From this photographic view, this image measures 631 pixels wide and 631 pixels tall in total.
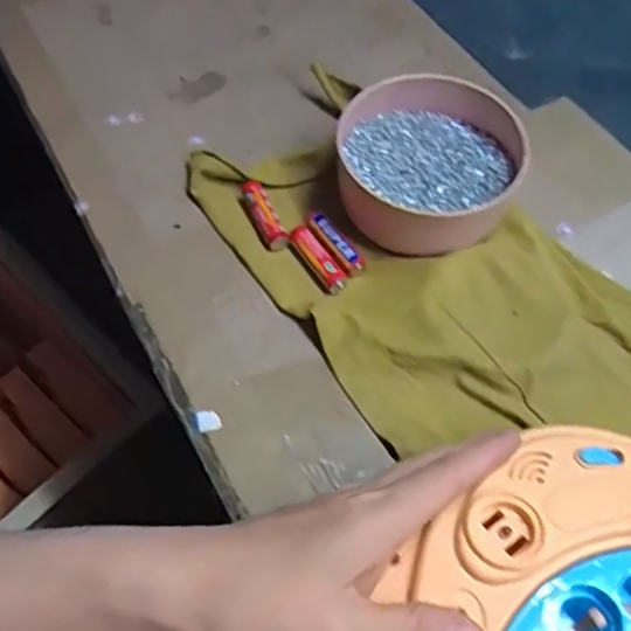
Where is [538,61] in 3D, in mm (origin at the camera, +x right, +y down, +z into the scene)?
(174, -199, 517)

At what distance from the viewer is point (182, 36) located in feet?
1.68

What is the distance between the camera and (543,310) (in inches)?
14.82

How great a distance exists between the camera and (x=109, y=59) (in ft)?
1.63

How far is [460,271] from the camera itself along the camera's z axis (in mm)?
387

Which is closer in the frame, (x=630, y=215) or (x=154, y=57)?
(x=630, y=215)

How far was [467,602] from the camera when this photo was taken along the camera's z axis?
0.874ft

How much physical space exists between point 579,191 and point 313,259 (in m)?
0.18

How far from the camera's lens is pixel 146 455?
63.6 cm

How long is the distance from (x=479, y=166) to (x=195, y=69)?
0.23 metres

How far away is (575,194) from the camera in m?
0.43

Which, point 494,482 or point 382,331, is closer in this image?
point 494,482

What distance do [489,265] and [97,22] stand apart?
0.37m

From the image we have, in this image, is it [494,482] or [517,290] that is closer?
[494,482]

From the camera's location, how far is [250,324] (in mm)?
385

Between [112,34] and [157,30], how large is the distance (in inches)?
1.36

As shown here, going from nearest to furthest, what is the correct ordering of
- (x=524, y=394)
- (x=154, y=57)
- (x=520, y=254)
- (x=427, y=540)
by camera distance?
(x=427, y=540) < (x=524, y=394) < (x=520, y=254) < (x=154, y=57)

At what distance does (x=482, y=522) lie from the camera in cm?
28.5

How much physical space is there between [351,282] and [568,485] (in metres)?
0.17

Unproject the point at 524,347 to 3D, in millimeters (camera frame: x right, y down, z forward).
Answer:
(114, 18, 361)

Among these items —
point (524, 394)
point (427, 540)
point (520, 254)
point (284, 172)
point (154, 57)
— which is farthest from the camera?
point (154, 57)

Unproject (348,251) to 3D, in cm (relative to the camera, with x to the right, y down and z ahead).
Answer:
(2.0, -3.8, 39.9)

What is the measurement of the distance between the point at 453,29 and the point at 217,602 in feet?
1.54
